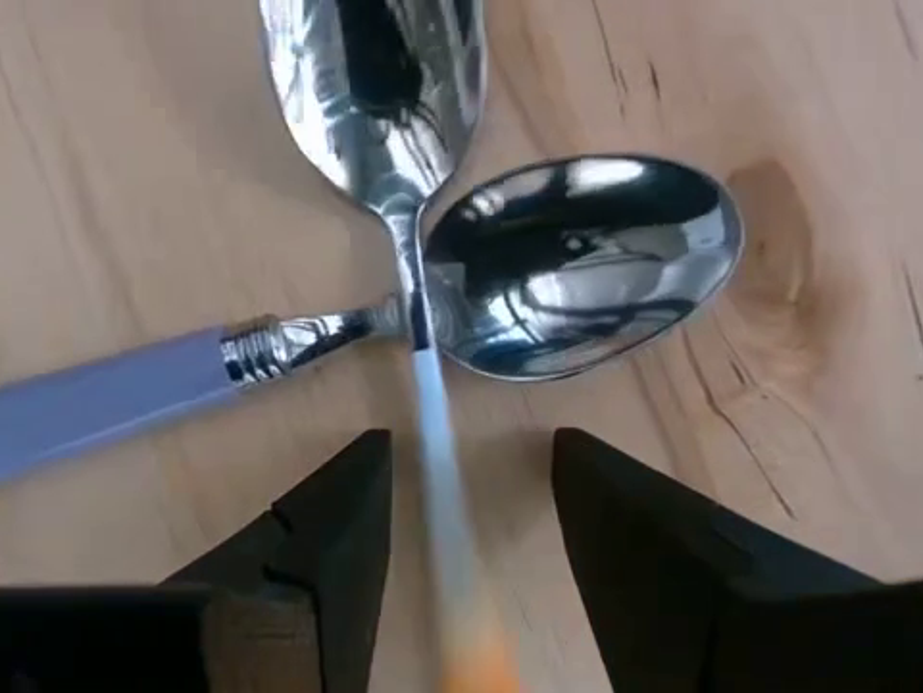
[request] After rotating the image 360 degrees, does the orange-handled spoon at [375, 87] appear to the left of the lavender-handled spoon at [29, 434]?
[reply] no
[request] From the camera's perspective, if the gripper moves sideways to knock the lavender-handled spoon at [29, 434] aside, is the gripper side closest to the lavender-handled spoon at [29, 434] its right or left?
[reply] left
[request] Discarding the one that sits lower in the picture, which of the orange-handled spoon at [375, 87] or the lavender-handled spoon at [29, 434] is kept?
[reply] the orange-handled spoon
